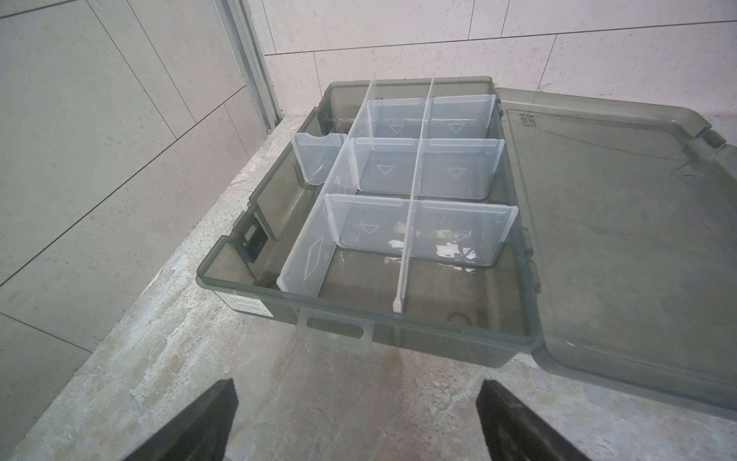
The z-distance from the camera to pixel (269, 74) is 41.0 centimeters.
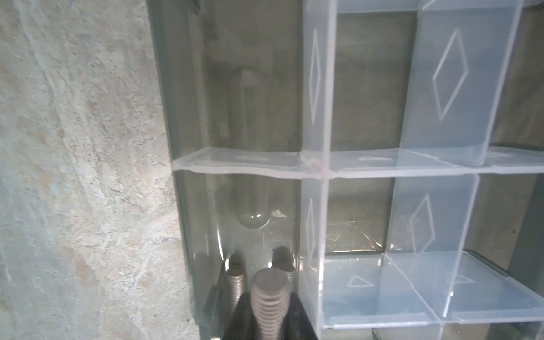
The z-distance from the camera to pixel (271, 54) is 12.8 centimeters.
